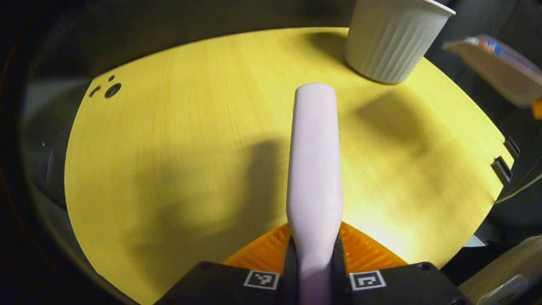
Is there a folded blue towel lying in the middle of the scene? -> No, there is no folded blue towel in the scene.
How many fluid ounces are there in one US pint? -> One US pint contains 16 US fluid ounces.
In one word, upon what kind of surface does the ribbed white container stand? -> Table
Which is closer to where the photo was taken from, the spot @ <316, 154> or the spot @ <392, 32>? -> That's the spot @ <316, 154>.
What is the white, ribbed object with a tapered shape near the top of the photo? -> A ribbed white cup or pot
